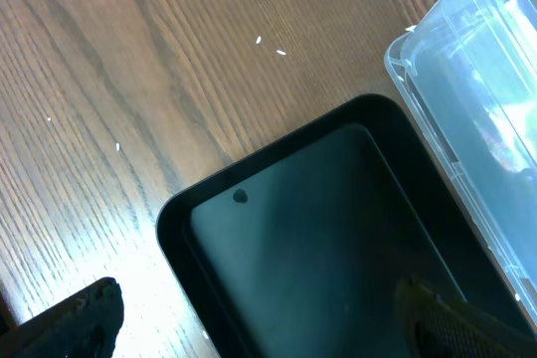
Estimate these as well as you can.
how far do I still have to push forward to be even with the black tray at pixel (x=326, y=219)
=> 145 millimetres.
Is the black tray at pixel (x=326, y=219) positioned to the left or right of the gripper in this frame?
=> Right.
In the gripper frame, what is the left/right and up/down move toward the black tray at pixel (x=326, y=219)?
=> Right by 55 millimetres, down by 68 millimetres.
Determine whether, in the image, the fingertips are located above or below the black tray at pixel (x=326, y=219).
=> Below.
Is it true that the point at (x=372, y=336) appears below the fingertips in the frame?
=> Yes.
